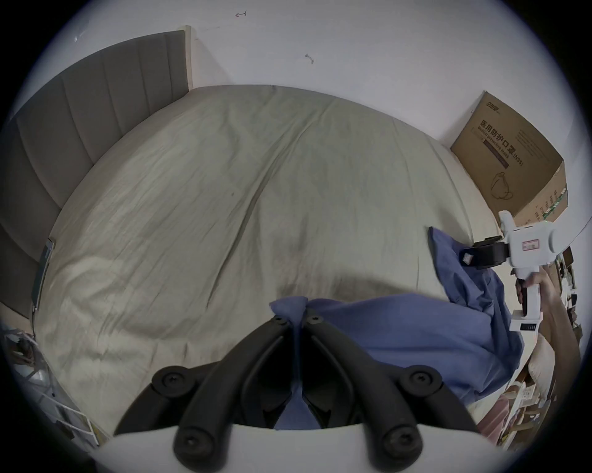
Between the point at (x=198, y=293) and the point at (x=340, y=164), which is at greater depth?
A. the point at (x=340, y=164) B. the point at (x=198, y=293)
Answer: A. the point at (x=340, y=164)
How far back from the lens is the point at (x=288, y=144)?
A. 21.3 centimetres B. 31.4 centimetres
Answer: B. 31.4 centimetres
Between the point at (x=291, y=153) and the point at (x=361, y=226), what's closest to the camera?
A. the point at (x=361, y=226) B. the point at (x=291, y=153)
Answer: A. the point at (x=361, y=226)
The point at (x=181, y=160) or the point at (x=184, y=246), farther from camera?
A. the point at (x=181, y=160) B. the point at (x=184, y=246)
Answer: A. the point at (x=181, y=160)
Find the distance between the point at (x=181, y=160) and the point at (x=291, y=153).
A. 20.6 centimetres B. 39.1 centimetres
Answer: A. 20.6 centimetres
